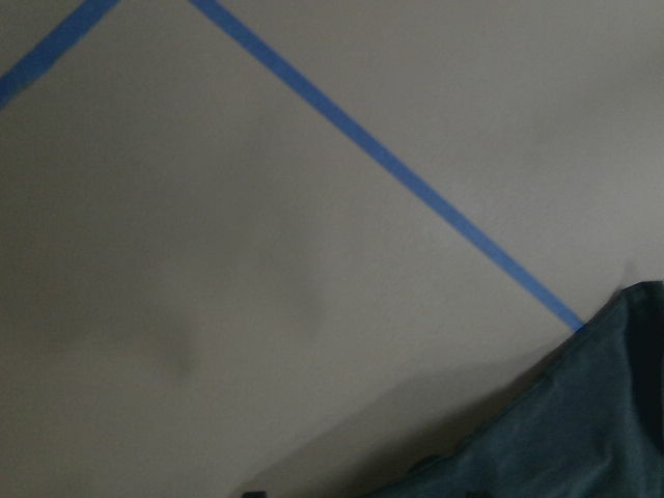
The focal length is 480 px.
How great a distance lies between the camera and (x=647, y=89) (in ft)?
1.142

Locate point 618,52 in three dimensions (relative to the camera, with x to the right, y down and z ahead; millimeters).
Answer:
(203, -141, 340)

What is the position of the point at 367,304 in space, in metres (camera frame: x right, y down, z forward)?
(0.018, 0.027, 0.245)

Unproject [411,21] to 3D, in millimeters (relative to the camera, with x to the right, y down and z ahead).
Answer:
(45, -131, 274)

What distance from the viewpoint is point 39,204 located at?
0.193m

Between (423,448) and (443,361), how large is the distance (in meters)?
0.046

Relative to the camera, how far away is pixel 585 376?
29.2 centimetres

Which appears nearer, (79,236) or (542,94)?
(79,236)

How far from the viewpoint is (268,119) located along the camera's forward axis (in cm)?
23.5

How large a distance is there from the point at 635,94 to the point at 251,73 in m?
0.278

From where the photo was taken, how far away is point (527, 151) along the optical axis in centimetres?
29.7

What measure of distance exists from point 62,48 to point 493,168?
22.8 centimetres

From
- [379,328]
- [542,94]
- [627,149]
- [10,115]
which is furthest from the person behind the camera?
[627,149]

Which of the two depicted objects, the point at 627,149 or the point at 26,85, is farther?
the point at 627,149

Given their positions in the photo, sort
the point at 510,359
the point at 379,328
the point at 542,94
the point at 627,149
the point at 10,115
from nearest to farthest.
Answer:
1. the point at 10,115
2. the point at 379,328
3. the point at 510,359
4. the point at 542,94
5. the point at 627,149

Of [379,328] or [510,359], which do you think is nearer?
[379,328]

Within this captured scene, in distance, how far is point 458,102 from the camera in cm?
28.1

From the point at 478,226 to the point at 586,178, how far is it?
9.7 cm

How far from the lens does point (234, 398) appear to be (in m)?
0.216

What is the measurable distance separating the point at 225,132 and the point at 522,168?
0.179m

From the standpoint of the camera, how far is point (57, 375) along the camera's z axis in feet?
0.623

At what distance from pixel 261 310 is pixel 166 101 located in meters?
0.104

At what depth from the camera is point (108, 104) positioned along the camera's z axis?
8.17 inches
